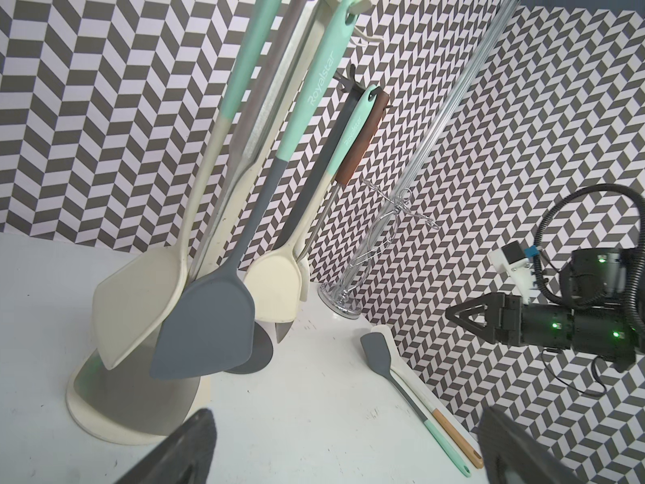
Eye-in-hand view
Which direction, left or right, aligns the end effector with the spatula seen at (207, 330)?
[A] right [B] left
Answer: B
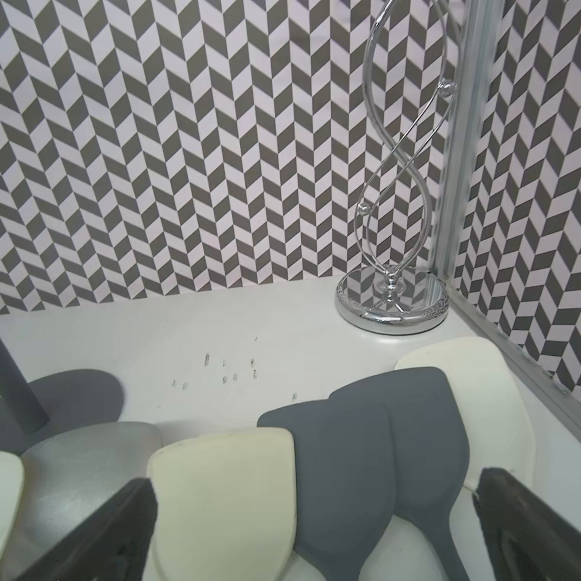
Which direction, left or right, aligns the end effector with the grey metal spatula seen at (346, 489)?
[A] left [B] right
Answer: B
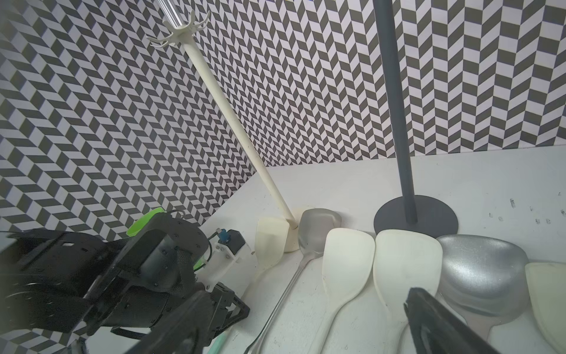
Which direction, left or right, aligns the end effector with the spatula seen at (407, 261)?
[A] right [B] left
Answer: A
